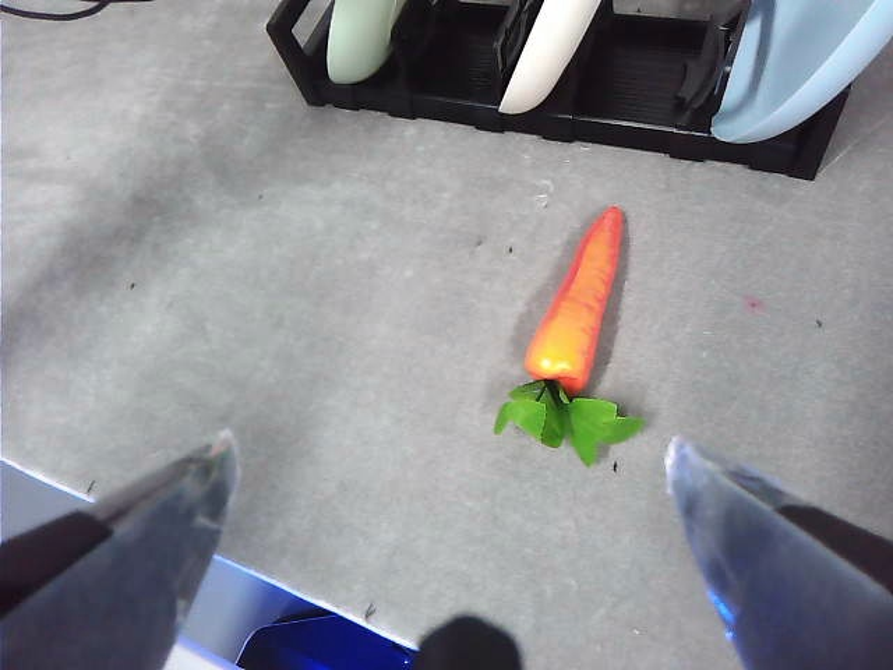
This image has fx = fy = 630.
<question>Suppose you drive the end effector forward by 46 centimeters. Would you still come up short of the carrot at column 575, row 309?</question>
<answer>No</answer>
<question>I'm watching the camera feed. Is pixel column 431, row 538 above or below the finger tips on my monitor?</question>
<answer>Below</answer>
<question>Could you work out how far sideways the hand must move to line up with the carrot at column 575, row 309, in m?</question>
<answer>Right: 0.071 meters</answer>
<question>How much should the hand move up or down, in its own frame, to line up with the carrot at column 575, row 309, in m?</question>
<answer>Down: 0.050 meters</answer>
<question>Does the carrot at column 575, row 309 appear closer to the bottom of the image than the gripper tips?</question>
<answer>No</answer>
